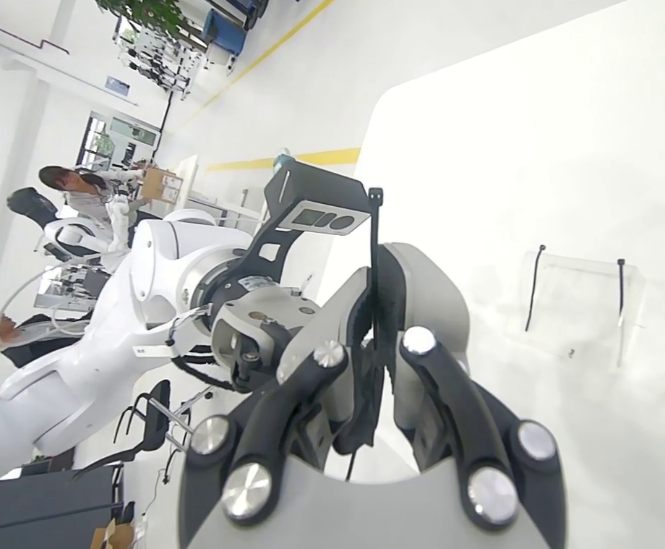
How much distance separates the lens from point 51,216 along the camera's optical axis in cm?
242.2

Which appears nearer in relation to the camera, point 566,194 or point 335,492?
point 335,492

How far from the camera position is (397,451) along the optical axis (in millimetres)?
436

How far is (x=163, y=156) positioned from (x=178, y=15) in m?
2.404

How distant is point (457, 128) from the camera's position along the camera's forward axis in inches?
18.47

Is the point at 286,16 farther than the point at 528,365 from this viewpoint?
Yes

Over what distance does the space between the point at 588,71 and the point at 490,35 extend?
1.286 m

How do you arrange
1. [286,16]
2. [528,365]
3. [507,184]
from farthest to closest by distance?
[286,16]
[507,184]
[528,365]

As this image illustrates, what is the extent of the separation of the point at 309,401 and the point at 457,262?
1.262 ft

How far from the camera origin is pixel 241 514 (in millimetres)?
59

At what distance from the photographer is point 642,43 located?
11.30 inches

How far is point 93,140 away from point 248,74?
3467 millimetres

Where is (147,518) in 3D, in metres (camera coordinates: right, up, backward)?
(-1.791, -2.427, -3.574)

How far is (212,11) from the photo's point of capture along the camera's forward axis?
4.338 metres

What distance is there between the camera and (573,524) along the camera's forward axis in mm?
265

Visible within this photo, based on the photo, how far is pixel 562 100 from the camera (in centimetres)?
34.3

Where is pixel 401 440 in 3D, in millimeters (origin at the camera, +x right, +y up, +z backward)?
(97, -224, -432)
